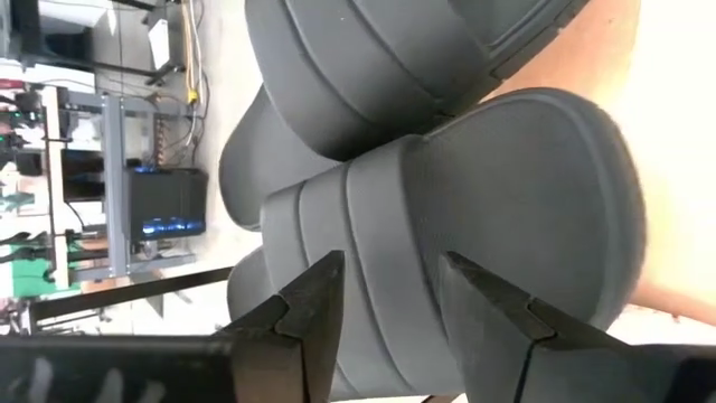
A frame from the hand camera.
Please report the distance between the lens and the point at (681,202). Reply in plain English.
The depth of the point at (681,202) is 0.136 metres.
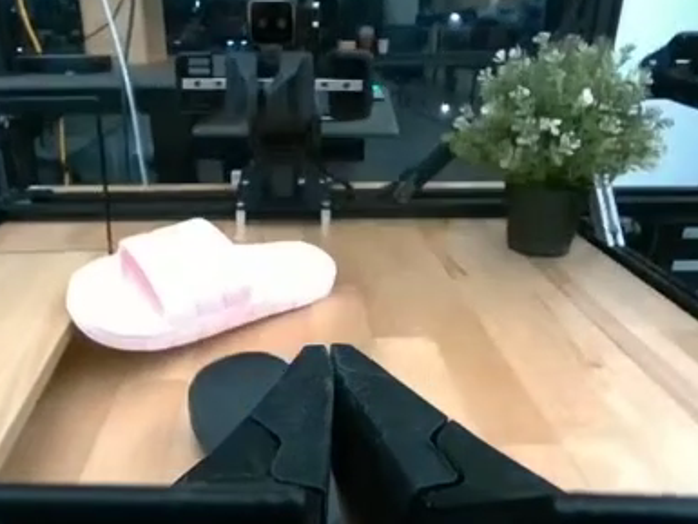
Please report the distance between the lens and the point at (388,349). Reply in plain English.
The depth of the point at (388,349) is 0.478 metres.
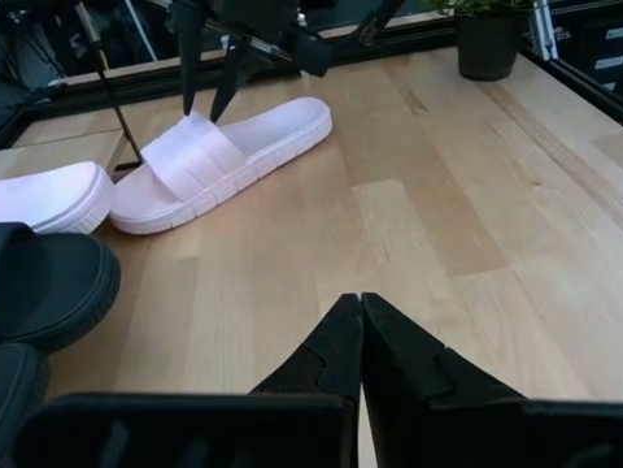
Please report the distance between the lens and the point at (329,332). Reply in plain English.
The depth of the point at (329,332) is 0.079 metres.
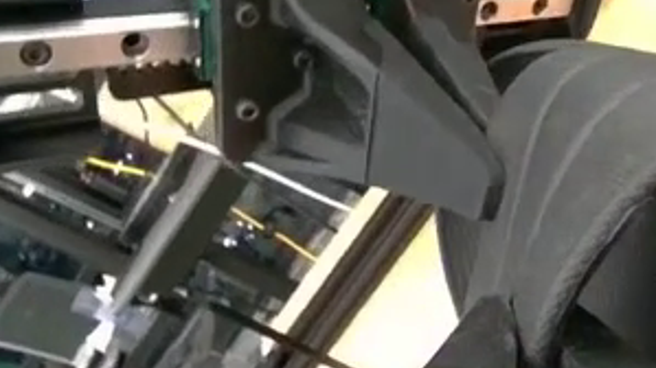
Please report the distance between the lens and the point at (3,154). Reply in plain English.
The depth of the point at (3,154) is 0.174 metres.
